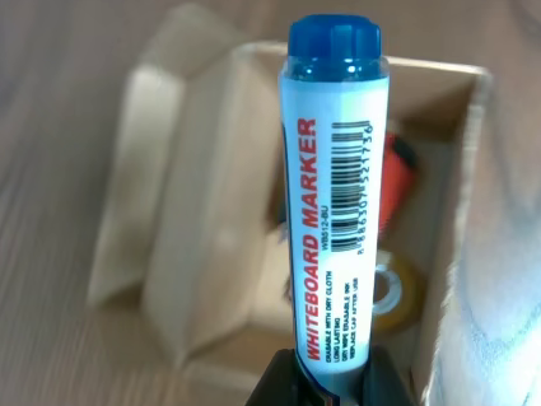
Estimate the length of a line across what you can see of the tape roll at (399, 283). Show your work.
True size ≈ 5.4 cm
Edges: (396, 331), (401, 259)
Size in the image = √((401 − 396)² + (331 − 259)²) = 72 px
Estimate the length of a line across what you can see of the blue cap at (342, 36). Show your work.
True size ≈ 1.3 cm
Edges: (289, 36), (379, 36)
Size in the image = 379 − 289 = 90 px
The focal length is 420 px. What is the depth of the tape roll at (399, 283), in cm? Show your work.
Depth = focal length × true size ÷ size in the image = 420 × 5.4 ÷ 72 = 31.5 cm
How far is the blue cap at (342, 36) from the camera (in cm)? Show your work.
Depth = focal length × true size ÷ size in the image = 420 × 1.3 ÷ 90 = 6.1 cm
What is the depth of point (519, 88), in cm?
30.8
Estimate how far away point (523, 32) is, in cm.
31.0
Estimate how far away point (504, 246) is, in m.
0.303
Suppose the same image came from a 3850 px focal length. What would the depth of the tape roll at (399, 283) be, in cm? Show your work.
Depth = focal length × true size ÷ size in the image = 3850 × 5.4 ÷ 72 = 288.8 cm
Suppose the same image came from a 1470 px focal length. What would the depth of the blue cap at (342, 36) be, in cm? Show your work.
Depth = focal length × true size ÷ size in the image = 1470 × 1.3 ÷ 90 = 21.2 cm
